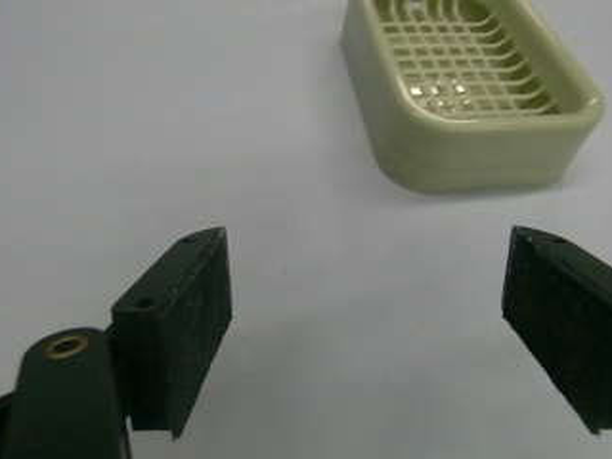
**Question:** Can you tell how far the spot at pixel column 417, row 207 is from the camera?
a: 6.4 inches
b: 4.3 inches
**Answer:** a: 6.4 inches

**Question:** Can you tell how far the soap dish seen at column 473, row 87 is from the camera?
a: 2.4 inches
b: 4.1 inches
c: 7.2 inches
**Answer:** c: 7.2 inches

**Question:** Can you tell how far the table sheet seen at column 111, row 144 is from the camera?
a: 13.9 inches
b: 57.3 inches
c: 6.9 inches
d: 28.2 inches
**Answer:** c: 6.9 inches

**Question:** Can you tell how far the spot at pixel column 146, row 201 is from the camera?
a: 1.4 inches
b: 6.2 inches
c: 2.9 inches
**Answer:** b: 6.2 inches

**Question:** Can you tell how far the spot at pixel column 308, row 27 is from the camera?
a: 9.0 inches
b: 4.1 inches
**Answer:** a: 9.0 inches

**Question:** Can you tell how far the spot at pixel column 354, row 257 is from the camera?
a: 5.8 inches
b: 3.4 inches
c: 2.0 inches
**Answer:** a: 5.8 inches

**Question:** Does the spot at pixel column 253, row 37 lie farther from the camera than the spot at pixel column 593, row 350?
a: No
b: Yes
**Answer:** b: Yes

**Question:** Find the distance between the spot at pixel column 27, row 396 and the camera.
a: 1.5 inches
b: 2.2 inches
**Answer:** b: 2.2 inches

